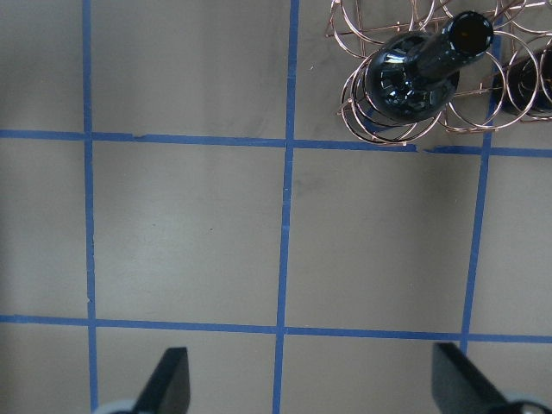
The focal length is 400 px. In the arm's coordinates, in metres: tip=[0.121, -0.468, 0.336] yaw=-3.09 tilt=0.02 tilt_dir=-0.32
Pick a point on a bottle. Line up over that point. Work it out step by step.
Bottle: at (410, 75)
Going straight down, the gripper lands at: (293, 230)
Error right in the picture ≈ 0.084 m
Error up in the picture ≈ 0.143 m
Picture right, in the arm's axes = (cos(yaw), sin(yaw)) = (cos(-3.09), sin(-3.09)) = (-0.999, -0.052)
Picture up, in the arm's axes = (-sin(yaw), cos(yaw)) = (0.052, -0.999)
Move = error right · picture right + error up · picture up = 0.084 · (-0.999, -0.052) + 0.143 · (0.052, -0.999) = (-0.076, -0.147) m
New position = tip + move = (0.121, -0.468) + (-0.076, -0.147) = (0.045, -0.615) m
Length of the move = √((-0.076)² + (-0.147)²) = 0.165 m
Lined up already (within 0.02 m)? 0.165 ≥ 0.02, so no
